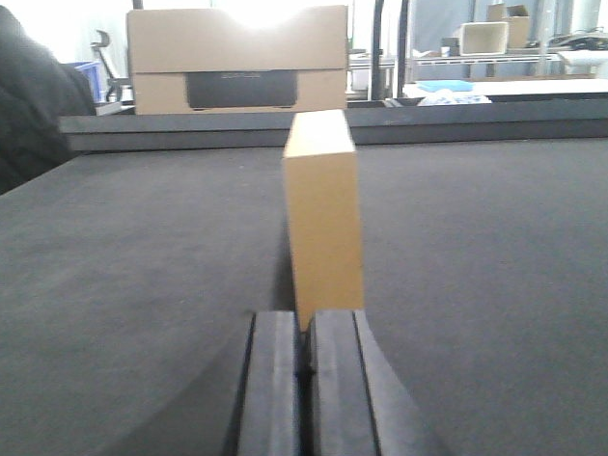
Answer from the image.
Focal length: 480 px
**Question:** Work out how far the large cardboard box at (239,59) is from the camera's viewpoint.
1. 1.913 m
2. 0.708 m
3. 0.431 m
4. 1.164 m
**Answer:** 4

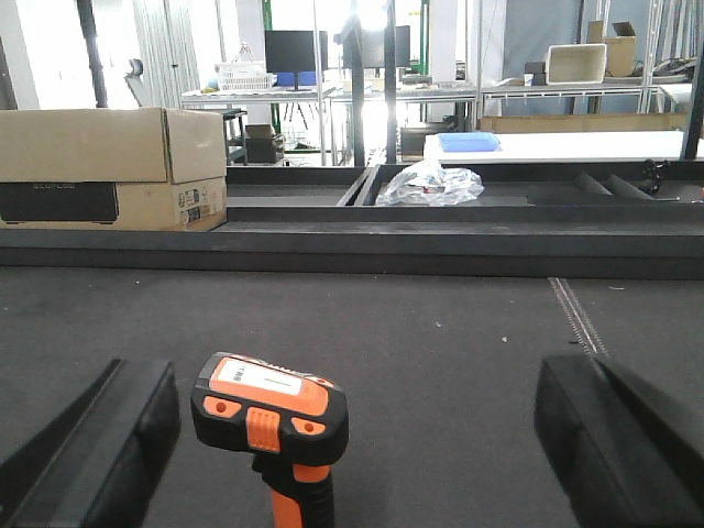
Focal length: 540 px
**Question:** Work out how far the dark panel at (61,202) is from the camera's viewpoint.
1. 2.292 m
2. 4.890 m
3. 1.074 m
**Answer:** 3

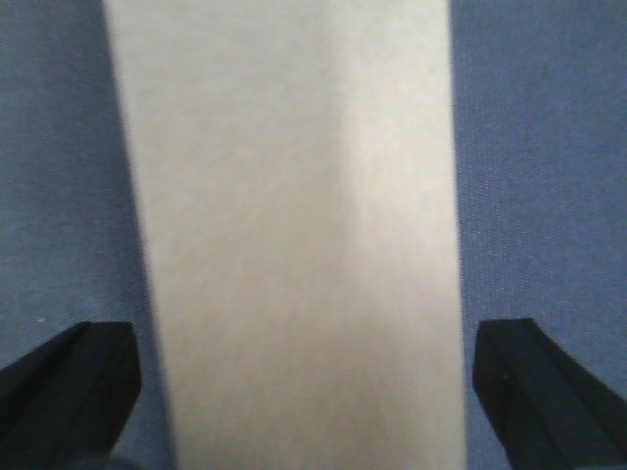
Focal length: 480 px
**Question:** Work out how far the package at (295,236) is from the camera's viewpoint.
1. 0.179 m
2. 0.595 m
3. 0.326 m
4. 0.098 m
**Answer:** 4

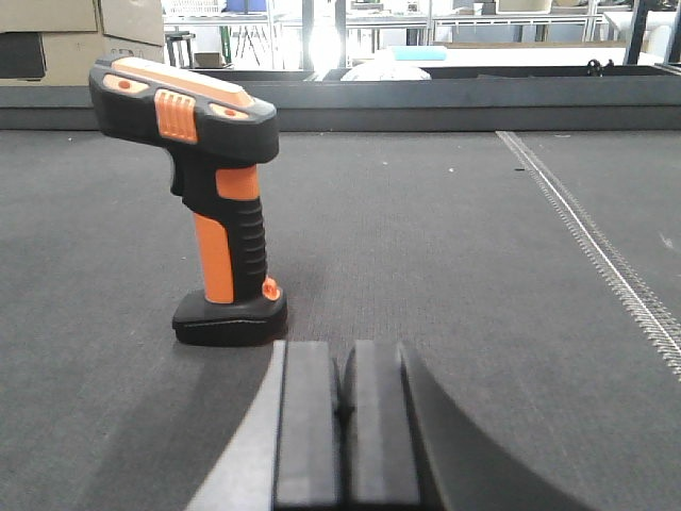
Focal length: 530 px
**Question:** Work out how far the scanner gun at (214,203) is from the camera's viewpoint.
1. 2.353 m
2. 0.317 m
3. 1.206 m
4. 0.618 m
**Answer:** 2

